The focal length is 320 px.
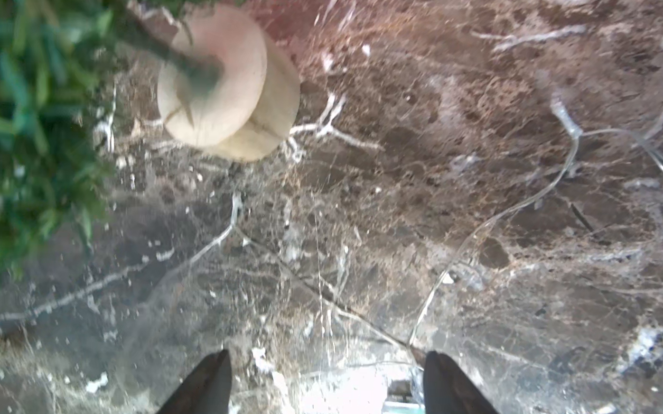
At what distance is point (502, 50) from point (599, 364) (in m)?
0.172

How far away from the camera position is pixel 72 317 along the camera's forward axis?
323 millimetres

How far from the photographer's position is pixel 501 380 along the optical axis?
18.9 centimetres

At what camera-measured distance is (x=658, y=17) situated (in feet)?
0.560

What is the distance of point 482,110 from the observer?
0.199m

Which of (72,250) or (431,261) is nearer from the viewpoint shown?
(431,261)

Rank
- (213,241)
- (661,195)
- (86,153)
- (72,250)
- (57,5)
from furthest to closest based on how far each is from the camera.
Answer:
(72,250)
(213,241)
(661,195)
(86,153)
(57,5)

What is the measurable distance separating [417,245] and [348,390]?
102 millimetres

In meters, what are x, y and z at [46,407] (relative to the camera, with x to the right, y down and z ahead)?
(-0.291, 0.189, 0.329)

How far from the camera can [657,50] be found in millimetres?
170

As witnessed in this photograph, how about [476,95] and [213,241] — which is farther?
[213,241]

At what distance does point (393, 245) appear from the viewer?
0.214 metres

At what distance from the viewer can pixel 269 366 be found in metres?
0.242

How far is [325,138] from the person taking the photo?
0.772ft

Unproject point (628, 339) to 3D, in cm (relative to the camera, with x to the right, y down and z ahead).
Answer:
(15.2, 6.3, 17.1)

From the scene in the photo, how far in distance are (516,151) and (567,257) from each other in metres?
0.061

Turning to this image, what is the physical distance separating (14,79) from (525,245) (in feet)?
0.731

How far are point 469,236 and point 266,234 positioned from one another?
0.144 m

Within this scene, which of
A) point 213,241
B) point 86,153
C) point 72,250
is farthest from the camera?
point 72,250

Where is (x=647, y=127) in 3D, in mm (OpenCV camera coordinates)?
(168, -40, 171)

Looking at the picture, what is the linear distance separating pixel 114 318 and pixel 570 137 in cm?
38.5

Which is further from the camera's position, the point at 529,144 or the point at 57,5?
the point at 529,144

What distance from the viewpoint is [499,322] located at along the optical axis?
0.626 feet
